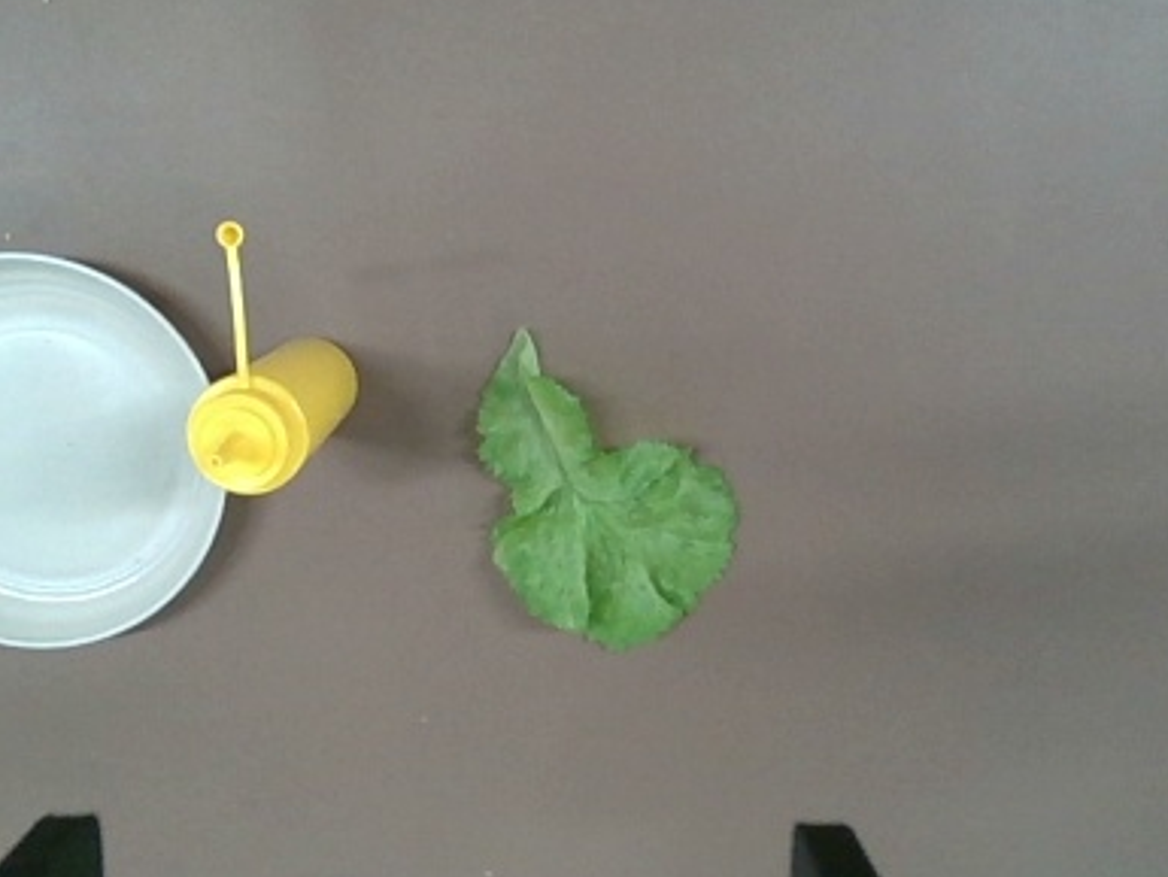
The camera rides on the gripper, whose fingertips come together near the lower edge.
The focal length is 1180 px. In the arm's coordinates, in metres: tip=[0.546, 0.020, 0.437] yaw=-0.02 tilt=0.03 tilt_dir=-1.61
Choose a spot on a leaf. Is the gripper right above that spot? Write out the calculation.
Leaf: pixel (611, 541)
Spot straight below the gripper: (505, 416)
Offset right in the picture: about 0.052 m
Offset up in the picture: about -0.066 m
Picture right, in the arm's axes = (cos(yaw), sin(yaw)) = (cos(-0.02), sin(-0.02)) = (1.000, -0.020)
Picture up, in the arm's axes = (-sin(yaw), cos(yaw)) = (0.020, 1.000)
Move = offset right * picture right + offset up * picture up = 0.052 * (1.000, -0.020) + (-0.066) * (0.020, 1.000) = (0.051, -0.067) m
Goal = tip + move = (0.546, 0.020) + (0.051, -0.067) = (0.597, -0.047) m
Length of the move = sqrt(0.051^2 + (-0.067)^2) = 0.084 m
Lined up (within 0.02 m)? 0.084 >= 0.02, so no
